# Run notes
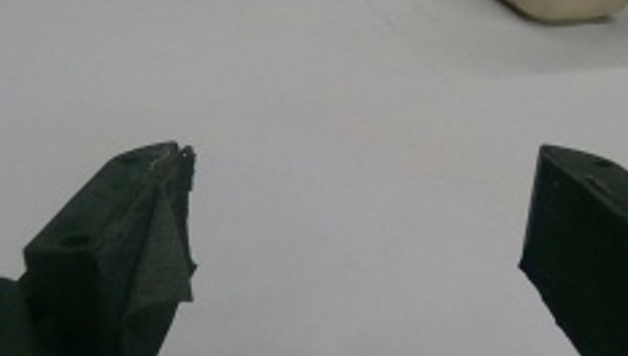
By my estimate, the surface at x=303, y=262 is 7.3 in from the camera.
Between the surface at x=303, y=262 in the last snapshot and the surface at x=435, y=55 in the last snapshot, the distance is 6.5 in.
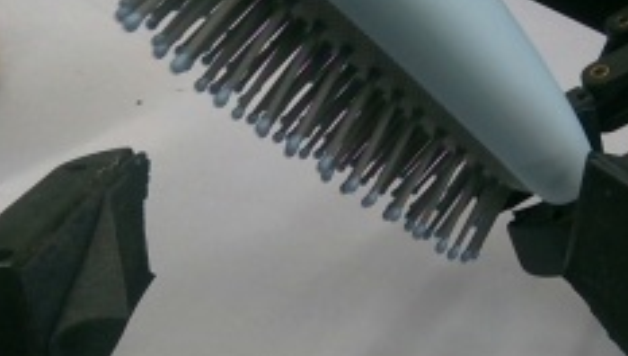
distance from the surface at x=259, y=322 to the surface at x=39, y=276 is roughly 5.6 in
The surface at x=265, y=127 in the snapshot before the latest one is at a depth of 9.5 in.
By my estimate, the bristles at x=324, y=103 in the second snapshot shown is 4.4 in from the camera.
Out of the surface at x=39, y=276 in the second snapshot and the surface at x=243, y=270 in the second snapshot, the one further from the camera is the surface at x=243, y=270 in the second snapshot.
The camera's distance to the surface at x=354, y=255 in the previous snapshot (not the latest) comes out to 7.6 in.
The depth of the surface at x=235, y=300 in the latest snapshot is 8.5 in.
